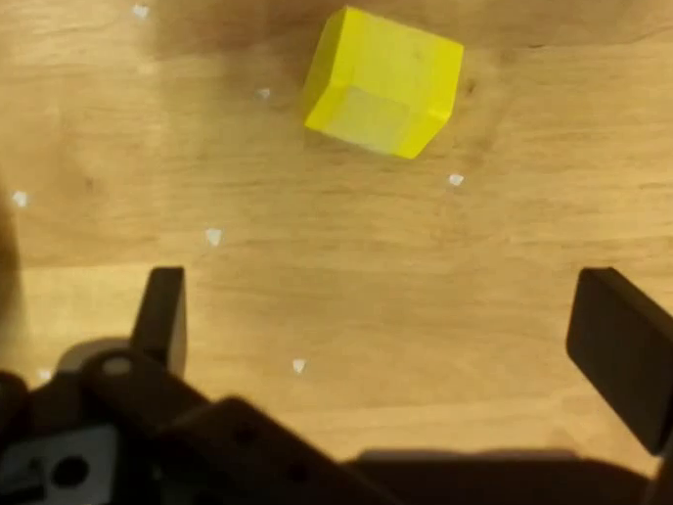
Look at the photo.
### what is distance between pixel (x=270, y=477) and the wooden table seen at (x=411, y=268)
0.216 meters.

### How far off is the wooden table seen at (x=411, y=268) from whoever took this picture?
0.295 meters.

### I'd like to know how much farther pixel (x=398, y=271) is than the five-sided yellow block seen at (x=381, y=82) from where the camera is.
0.073 meters.

